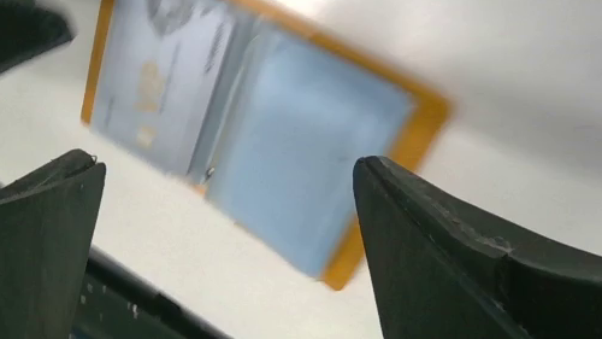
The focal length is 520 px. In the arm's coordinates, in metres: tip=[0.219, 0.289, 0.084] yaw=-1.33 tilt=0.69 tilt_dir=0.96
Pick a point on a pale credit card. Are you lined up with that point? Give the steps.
Pale credit card: pixel (172, 21)
Where the gripper would land, going straight down: (311, 92)
Error right in the image ≈ -0.065 m
Error up in the image ≈ 0.021 m
Image right, in the arm's axes = (cos(yaw), sin(yaw)) = (cos(-1.33), sin(-1.33)) = (0.238, -0.971)
Image up, in the arm's axes = (-sin(yaw), cos(yaw)) = (0.971, 0.238)
Move = error right × image right + error up × image up = -0.065 × (0.238, -0.971) + 0.021 × (0.971, 0.238) = (0.005, 0.068) m
Goal = tip + move = (0.219, 0.289) + (0.005, 0.068) = (0.224, 0.357) m
Length of the move = √(0.005² + 0.068²) = 0.068 m
Lined up (within 0.02 m)? 0.068 ≥ 0.02, so no
